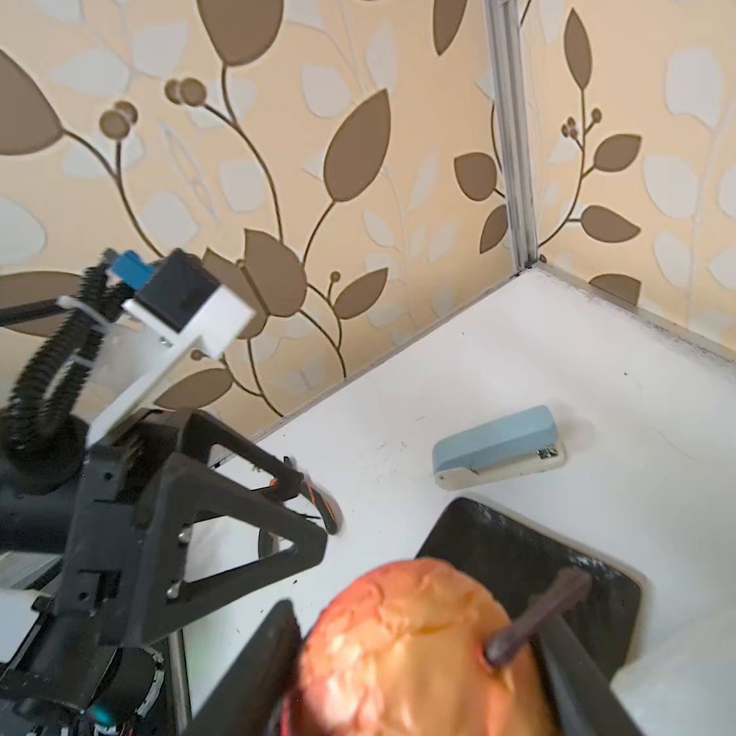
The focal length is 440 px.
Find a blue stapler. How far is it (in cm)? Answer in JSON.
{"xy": [496, 444], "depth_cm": 48.2}
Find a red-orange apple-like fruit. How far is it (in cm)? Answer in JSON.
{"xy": [422, 670], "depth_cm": 7.0}
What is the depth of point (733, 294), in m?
0.538
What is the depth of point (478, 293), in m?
0.863
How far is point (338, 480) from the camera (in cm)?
58.3
